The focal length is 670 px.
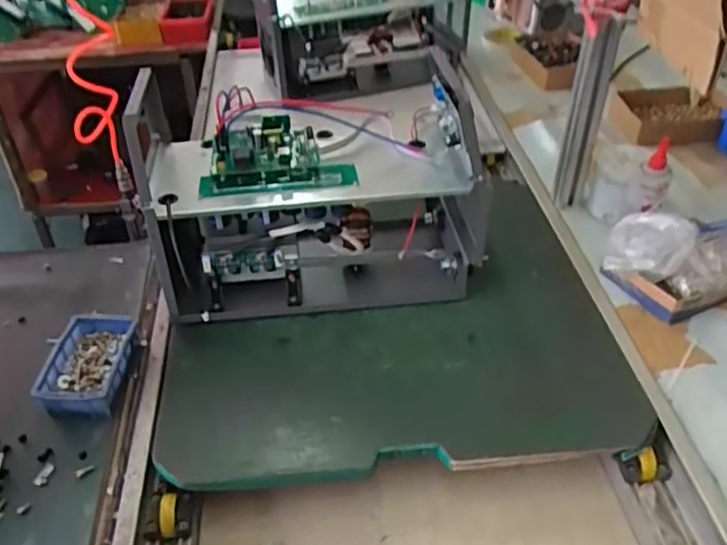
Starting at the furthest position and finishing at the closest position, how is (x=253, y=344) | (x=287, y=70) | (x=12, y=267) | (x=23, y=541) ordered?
1. (x=287, y=70)
2. (x=12, y=267)
3. (x=253, y=344)
4. (x=23, y=541)

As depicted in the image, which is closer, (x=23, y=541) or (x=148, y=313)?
(x=23, y=541)

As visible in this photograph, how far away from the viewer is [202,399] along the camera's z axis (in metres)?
0.84

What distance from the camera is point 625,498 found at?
2.616 feet

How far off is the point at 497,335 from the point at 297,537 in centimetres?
36.8

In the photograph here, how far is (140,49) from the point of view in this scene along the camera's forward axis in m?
1.74

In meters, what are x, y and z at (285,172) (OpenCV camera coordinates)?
(-0.104, -0.132, 0.884)

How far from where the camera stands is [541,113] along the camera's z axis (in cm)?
144.2

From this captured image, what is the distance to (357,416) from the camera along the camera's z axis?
0.82m

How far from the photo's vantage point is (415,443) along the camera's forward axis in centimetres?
79.5

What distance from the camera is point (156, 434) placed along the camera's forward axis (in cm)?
79.7

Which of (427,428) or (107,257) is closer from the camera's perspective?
(427,428)

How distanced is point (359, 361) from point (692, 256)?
48.9cm

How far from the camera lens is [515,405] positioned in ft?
2.79

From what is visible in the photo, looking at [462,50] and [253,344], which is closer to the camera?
[253,344]

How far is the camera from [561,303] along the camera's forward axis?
93.0 centimetres

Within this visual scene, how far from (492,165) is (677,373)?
599 millimetres

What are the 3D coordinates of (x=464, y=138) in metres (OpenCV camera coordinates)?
(0.127, -0.171, 0.873)

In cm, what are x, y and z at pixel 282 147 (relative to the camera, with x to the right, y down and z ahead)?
(-10.8, -16.5, 88.9)

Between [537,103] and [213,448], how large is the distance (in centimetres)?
101.0

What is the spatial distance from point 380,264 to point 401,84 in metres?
0.72

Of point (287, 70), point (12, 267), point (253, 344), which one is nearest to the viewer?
point (253, 344)

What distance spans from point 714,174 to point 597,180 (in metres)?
0.34
